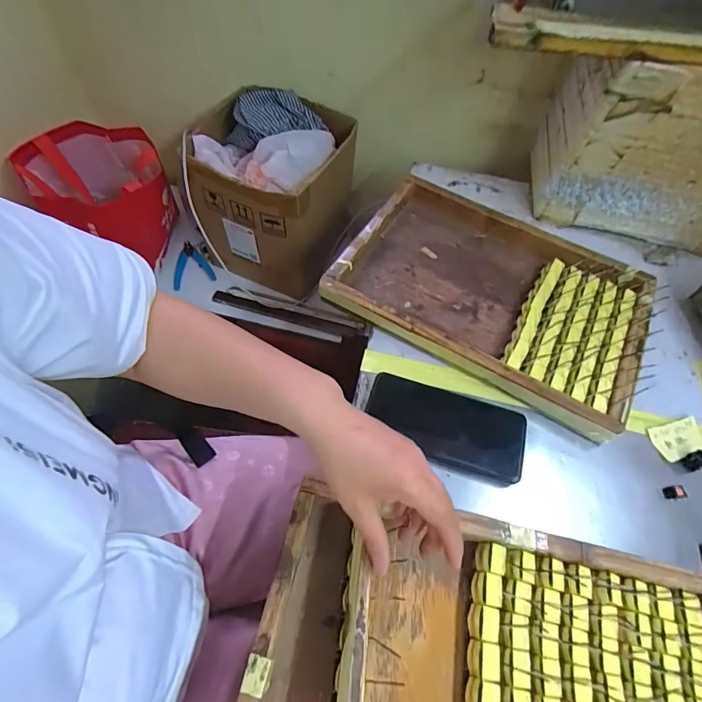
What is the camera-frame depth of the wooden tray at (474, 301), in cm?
50.0
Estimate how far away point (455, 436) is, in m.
0.410
